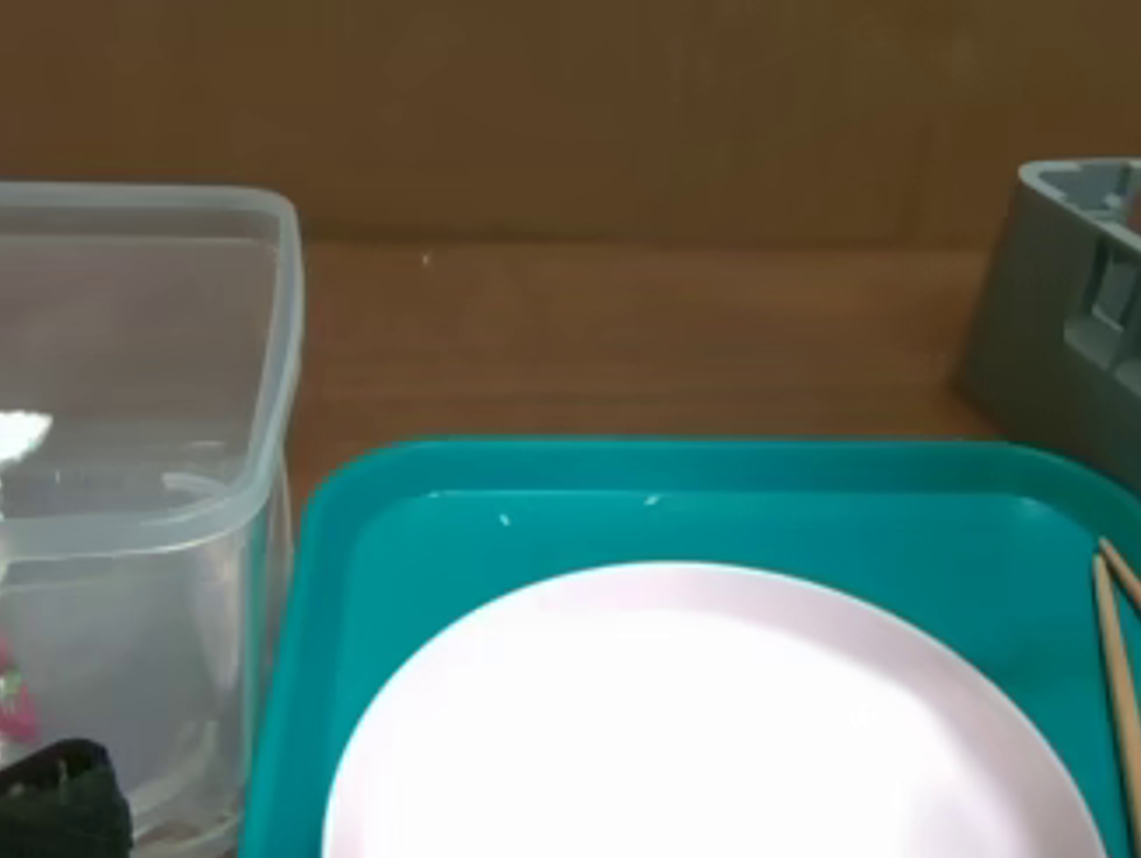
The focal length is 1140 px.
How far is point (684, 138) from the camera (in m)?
0.604
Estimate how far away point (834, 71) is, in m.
0.602
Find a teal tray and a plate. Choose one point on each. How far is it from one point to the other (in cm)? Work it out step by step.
Teal tray: pixel (946, 527), depth: about 42.2 cm
Plate: pixel (708, 814), depth: about 29.2 cm
Gap in the image plane: about 11.0 cm
Depth gap = 42.2 - 29.2 = 13.0 cm
Total distance = sqrt(gap in the image plane^2 + depth gap^2) = sqrt(11.0^2 + 13.0^2) = 17.0 cm
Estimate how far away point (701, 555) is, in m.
0.391
